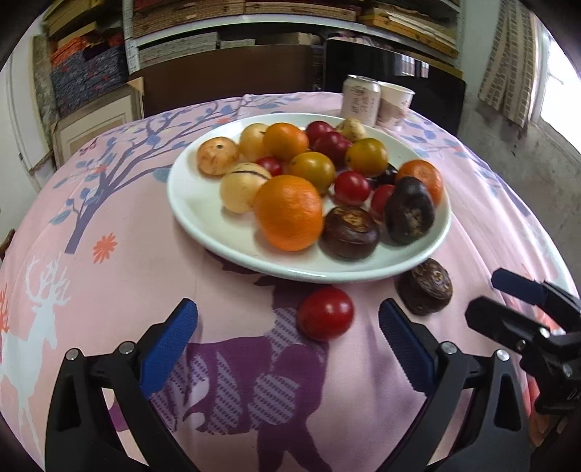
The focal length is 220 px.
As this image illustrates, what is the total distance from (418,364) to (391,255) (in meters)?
0.09

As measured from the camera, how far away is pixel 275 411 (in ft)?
0.30

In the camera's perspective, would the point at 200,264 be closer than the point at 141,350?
No

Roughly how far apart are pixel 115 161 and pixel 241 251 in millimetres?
298

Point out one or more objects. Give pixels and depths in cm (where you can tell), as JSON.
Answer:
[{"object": "white round ceramic plate", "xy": [203, 214]}, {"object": "pink printed tablecloth", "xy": [153, 232], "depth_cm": 16.9}, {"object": "glossy red cherry tomato", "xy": [326, 313], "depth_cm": 10.4}]

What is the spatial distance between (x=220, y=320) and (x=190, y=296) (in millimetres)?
27

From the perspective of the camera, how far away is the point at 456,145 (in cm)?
30.4

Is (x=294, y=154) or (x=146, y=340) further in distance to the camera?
(x=294, y=154)

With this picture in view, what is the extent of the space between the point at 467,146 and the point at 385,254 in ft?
5.33

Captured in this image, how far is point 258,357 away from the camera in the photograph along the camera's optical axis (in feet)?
0.37

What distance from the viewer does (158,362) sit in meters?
0.07

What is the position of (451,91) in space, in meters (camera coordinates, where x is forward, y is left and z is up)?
(0.846, -0.994, 0.894)

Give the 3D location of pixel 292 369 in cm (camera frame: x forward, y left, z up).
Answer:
(10.8, -0.3, -7.2)

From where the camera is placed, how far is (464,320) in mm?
120

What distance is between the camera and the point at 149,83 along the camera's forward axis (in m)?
0.71

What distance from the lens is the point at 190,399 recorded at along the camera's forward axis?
0.302ft

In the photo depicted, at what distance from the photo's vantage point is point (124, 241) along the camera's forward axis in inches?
6.38

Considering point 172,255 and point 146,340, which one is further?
point 172,255
